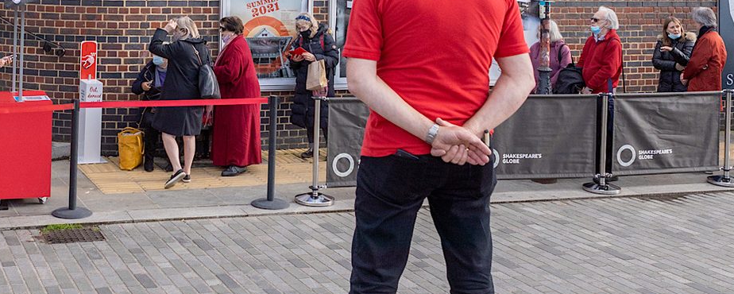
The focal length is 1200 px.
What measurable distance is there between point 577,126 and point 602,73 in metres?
1.17

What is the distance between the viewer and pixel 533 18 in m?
13.3

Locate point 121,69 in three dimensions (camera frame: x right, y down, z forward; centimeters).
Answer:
(-244, -77, 1173)

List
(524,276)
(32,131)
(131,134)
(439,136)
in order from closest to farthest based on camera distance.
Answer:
(439,136), (524,276), (32,131), (131,134)

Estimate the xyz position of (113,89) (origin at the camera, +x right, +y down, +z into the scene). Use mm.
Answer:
(-2503, -567, 11698)

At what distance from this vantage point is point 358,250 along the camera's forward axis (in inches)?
164

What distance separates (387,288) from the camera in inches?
163

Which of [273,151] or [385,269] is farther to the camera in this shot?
[273,151]

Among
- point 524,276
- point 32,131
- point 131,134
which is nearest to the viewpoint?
point 524,276

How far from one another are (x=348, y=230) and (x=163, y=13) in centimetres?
413

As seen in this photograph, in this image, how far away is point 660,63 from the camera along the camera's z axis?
12.4 meters

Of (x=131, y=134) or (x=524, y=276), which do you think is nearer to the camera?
(x=524, y=276)

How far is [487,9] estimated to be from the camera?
13.5ft

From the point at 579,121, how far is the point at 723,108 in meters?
3.19

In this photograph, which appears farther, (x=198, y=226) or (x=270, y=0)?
(x=270, y=0)

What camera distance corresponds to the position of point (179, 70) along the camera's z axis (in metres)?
10.4

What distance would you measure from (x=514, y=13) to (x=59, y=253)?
437 centimetres

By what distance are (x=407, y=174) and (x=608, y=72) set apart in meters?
7.73

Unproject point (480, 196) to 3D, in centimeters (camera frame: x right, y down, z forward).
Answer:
(38, 17, 415)

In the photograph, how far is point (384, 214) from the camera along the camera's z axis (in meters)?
4.10

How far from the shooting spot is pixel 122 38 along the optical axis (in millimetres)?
11712

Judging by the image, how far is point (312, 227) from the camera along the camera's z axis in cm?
882

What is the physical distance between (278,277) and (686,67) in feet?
21.0
